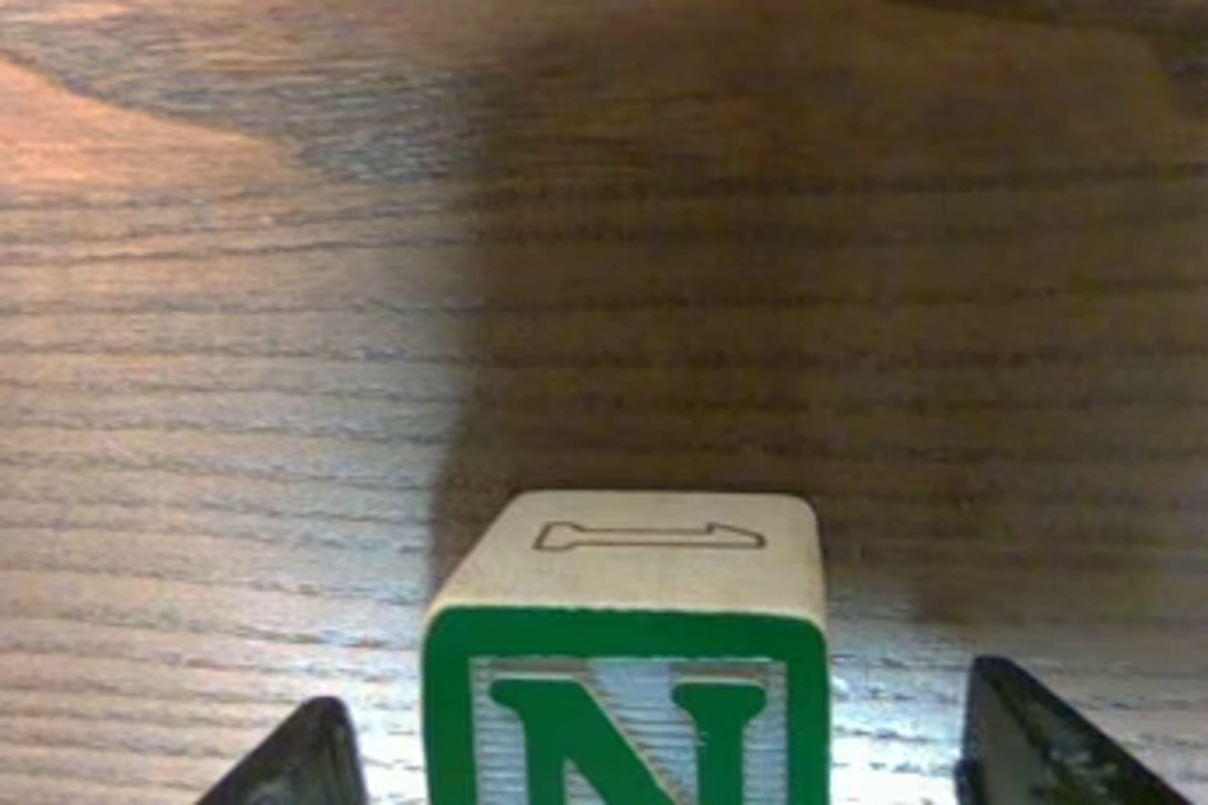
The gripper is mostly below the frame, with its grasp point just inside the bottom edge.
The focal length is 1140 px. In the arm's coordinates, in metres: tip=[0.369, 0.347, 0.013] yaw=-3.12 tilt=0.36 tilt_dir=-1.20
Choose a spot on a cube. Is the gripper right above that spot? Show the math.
Cube: pixel (628, 614)
Going straight down, the gripper lands at: (626, 782)
Gap right in the image ≈ 0.002 m
Gap up in the image ≈ 0.018 m
Image right, in the arm's axes = (cos(yaw), sin(yaw)) = (cos(-3.12), sin(-3.12)) = (-1.000, -0.022)
Image up, in the arm's axes = (-sin(yaw), cos(yaw)) = (0.022, -1.000)
Move = gap right × image right + gap up × image up = 0.002 × (-1.000, -0.022) + 0.018 × (0.022, -1.000) = (-0.002, -0.018) m
New position = tip + move = (0.369, 0.347) + (-0.002, -0.018) = (0.367, 0.329) m
Length of the move = √((-0.002)² + (-0.018)²) = 0.018 m
Lined up (within 0.02 m)? 0.018 < 0.02, so yes
